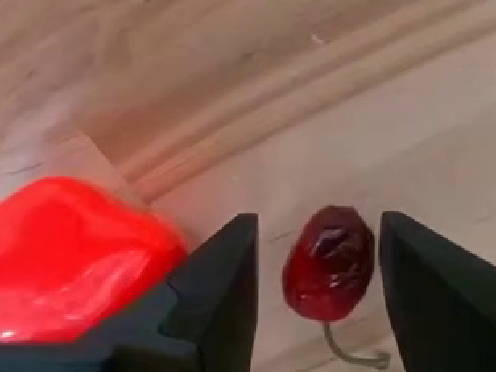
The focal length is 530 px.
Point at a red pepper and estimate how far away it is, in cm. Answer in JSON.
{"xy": [28, 263], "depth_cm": 8.5}
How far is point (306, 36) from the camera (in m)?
0.103
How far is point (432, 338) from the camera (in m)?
0.079
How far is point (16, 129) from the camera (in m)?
0.112
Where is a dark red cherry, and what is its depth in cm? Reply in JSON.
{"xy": [327, 263], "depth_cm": 10.6}
